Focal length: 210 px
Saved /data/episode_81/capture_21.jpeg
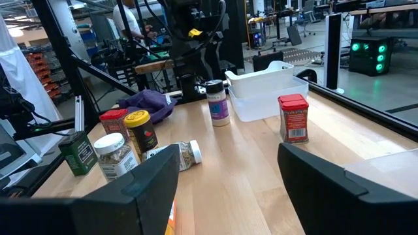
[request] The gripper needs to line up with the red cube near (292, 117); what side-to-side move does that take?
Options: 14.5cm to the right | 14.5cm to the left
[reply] 14.5cm to the right
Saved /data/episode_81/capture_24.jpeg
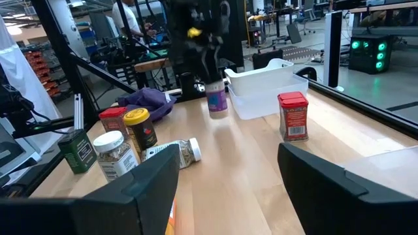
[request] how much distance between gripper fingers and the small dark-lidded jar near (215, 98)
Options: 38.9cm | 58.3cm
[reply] 38.9cm
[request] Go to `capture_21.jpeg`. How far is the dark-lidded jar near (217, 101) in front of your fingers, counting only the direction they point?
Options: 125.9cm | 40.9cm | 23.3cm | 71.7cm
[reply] 40.9cm
